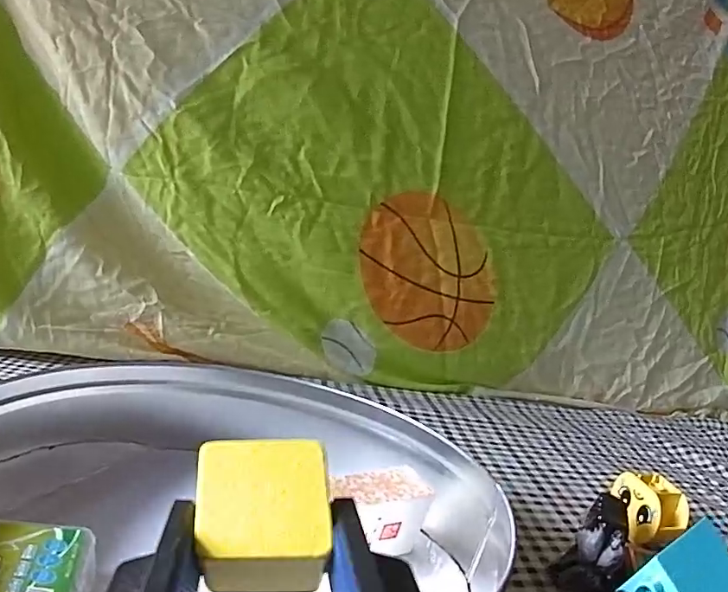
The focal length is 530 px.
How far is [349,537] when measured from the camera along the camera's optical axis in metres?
0.097

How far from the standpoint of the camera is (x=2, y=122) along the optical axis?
0.423m

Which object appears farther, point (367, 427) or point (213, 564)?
point (367, 427)

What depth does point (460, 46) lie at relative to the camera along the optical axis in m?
0.509

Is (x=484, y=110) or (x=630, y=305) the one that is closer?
(x=484, y=110)

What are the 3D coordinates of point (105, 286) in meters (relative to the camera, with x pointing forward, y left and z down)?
(0.485, 0.257, -0.015)

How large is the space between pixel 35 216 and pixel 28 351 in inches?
5.72

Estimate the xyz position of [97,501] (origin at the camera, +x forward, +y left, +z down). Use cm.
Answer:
(24.4, 14.3, 11.0)

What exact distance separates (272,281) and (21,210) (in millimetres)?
269

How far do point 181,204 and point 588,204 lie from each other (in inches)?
17.30

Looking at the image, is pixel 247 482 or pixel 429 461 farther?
pixel 429 461

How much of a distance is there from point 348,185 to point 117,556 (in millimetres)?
389

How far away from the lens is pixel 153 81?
17.68 inches

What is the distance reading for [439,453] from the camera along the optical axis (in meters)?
0.268

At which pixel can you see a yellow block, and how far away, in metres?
(263, 513), 0.101 metres

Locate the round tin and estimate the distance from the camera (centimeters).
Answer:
(486, 526), 21.7 centimeters

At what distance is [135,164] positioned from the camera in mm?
469

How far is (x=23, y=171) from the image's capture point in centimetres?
43.9

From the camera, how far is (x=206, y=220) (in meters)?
0.491
